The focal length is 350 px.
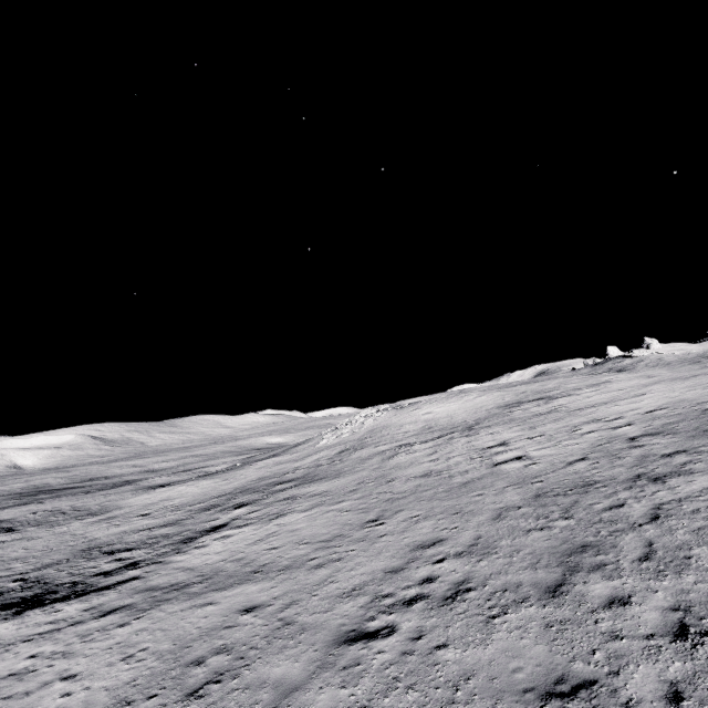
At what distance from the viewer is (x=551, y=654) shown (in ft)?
20.2

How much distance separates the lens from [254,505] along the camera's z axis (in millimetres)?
21547

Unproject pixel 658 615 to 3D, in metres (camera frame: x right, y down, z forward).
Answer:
(5.47, 4.70, 6.36)

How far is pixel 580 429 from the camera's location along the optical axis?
60.6ft

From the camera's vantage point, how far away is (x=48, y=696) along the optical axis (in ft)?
27.2

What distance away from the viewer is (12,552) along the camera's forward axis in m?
22.1

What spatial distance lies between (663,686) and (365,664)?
4.84 metres

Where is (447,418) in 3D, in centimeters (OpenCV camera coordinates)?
(831, 576, 3148)

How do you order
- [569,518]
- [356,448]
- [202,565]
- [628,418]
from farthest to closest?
[356,448], [628,418], [202,565], [569,518]

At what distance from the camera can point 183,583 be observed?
1292 cm

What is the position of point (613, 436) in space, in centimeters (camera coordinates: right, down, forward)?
(1183, 376, 1614)

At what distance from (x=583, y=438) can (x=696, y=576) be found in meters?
10.9

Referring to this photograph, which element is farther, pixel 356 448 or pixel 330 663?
pixel 356 448

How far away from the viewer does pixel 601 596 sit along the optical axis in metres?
7.15

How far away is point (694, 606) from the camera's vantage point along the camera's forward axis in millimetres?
6332

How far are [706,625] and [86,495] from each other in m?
52.3

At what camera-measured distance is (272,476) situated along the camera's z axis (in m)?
29.1

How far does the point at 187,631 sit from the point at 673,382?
3104 cm

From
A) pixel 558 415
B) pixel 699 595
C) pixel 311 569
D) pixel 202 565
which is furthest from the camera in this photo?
pixel 558 415

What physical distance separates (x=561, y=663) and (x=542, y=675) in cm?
42

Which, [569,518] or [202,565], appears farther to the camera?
[202,565]

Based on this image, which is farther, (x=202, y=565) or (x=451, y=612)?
(x=202, y=565)

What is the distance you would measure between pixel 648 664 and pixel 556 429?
1567 cm
